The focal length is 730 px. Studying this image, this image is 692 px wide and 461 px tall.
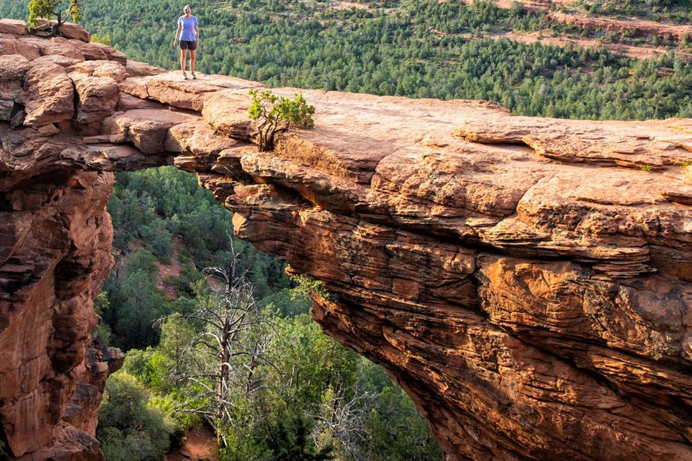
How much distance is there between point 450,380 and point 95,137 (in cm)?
960

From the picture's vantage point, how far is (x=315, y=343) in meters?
30.3

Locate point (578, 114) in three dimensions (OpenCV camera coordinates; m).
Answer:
(14.60, -7.34, 46.82)

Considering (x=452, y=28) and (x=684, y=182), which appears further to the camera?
(x=452, y=28)

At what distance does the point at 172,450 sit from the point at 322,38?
48.0 m

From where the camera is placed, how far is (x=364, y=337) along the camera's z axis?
1485cm

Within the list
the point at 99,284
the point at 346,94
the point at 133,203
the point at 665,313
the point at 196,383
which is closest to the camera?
the point at 665,313

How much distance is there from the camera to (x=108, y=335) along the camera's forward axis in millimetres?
36512

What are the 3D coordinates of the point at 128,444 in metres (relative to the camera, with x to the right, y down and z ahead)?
(-7.14, 7.01, 23.71)

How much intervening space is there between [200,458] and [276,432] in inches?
237

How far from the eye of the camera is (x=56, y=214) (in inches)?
759

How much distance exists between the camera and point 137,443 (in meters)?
23.8

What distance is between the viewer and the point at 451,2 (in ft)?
227

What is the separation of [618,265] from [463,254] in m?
2.53

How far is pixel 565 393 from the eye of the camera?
1230cm

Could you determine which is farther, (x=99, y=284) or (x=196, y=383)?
(x=196, y=383)

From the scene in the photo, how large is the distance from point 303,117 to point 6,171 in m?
8.26

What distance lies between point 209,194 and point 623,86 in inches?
1259

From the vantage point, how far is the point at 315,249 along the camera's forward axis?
14032 mm

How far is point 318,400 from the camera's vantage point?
29.6 metres

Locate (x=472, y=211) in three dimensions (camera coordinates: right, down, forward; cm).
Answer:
(210, -32, 1233)

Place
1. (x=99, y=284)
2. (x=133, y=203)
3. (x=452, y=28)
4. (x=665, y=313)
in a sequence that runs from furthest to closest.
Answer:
(x=452, y=28)
(x=133, y=203)
(x=99, y=284)
(x=665, y=313)

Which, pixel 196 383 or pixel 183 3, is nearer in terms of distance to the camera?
pixel 196 383
